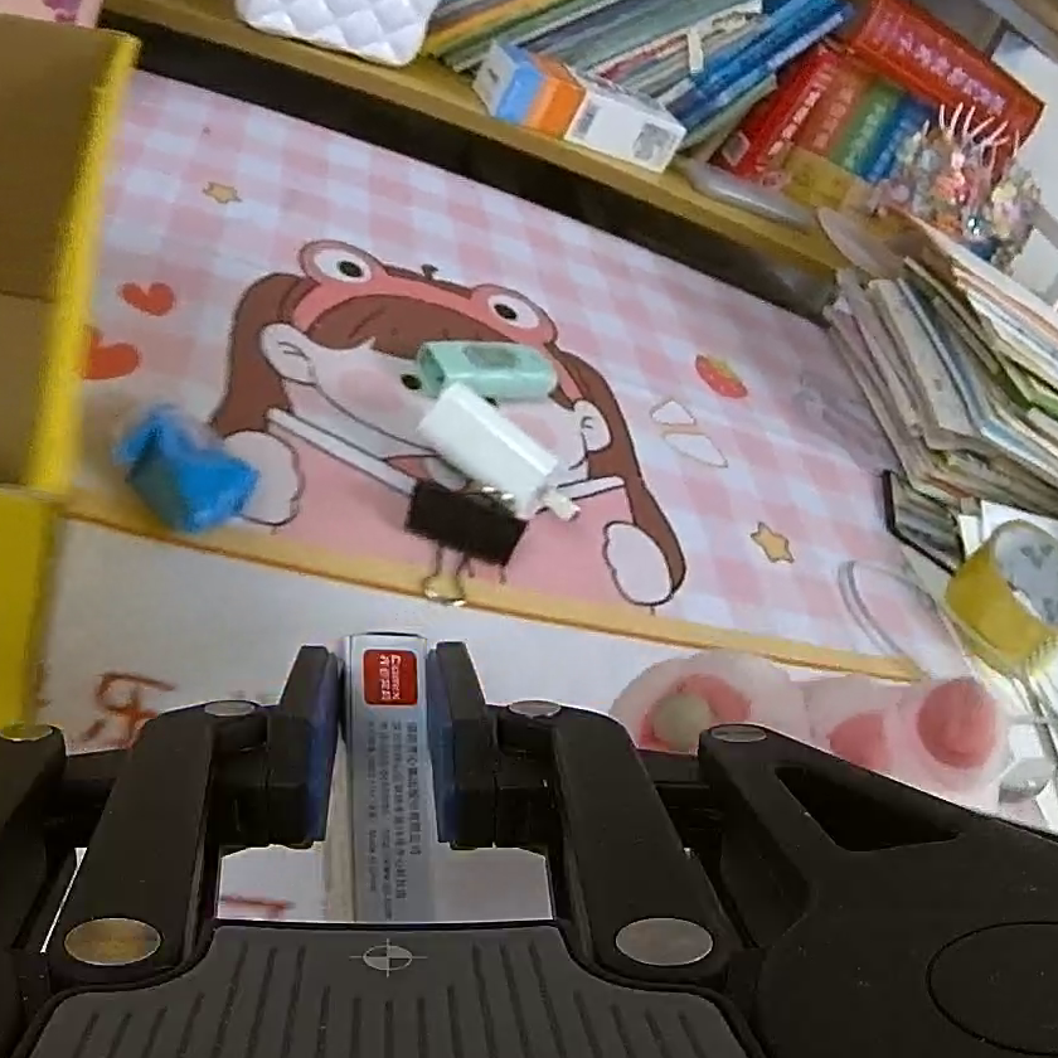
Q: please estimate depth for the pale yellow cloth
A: No pale yellow cloth visible
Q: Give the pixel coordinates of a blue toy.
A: <185, 472>
